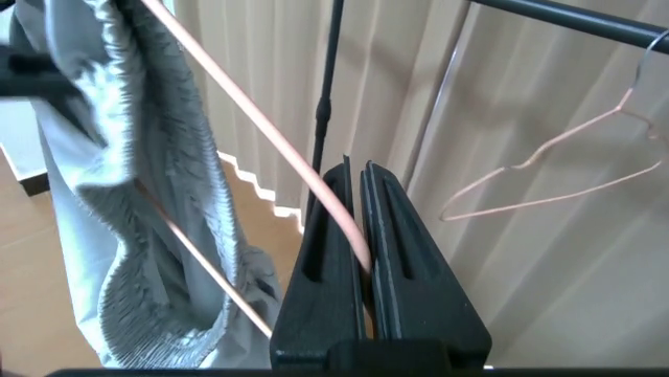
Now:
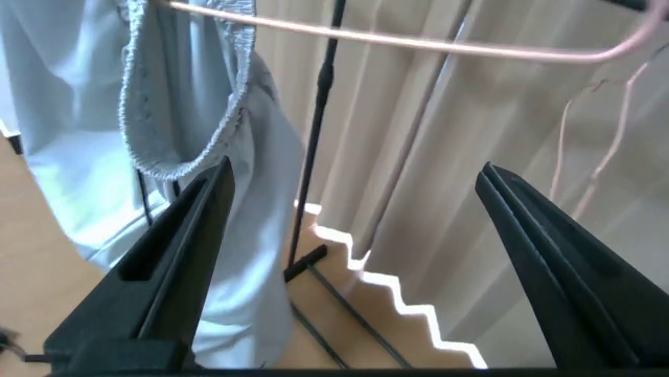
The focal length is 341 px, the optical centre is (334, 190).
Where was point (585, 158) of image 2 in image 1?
[586, 176]
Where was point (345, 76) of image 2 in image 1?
[344, 105]
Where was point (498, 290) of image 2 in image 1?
[510, 310]
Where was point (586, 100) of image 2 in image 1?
[582, 119]
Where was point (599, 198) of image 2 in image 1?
[604, 215]
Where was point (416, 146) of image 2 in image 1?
[418, 169]
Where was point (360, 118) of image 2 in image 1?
[361, 145]
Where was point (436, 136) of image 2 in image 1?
[437, 159]
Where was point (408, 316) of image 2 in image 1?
hidden
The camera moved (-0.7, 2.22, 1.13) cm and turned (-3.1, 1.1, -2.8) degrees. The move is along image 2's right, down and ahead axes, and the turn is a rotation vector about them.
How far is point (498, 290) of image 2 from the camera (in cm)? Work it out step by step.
Match in image 1: (510, 310)
Lens distortion: small
Without the rotation = (510, 310) rotated by (3.1, -1.1, 2.8) degrees = (493, 297)
Shift in y = 297 - 290 = 7 px, too small to triangulate
Depth by eye ~ 99.1 cm
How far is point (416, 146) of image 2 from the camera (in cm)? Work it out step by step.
Match in image 1: (418, 169)
Lens distortion: small
Without the rotation = (418, 169) rotated by (3.1, -1.1, 2.8) degrees = (413, 155)
Shift in y = 155 - 146 = 9 px, too small to triangulate
Depth by eye ~ 91.8 cm
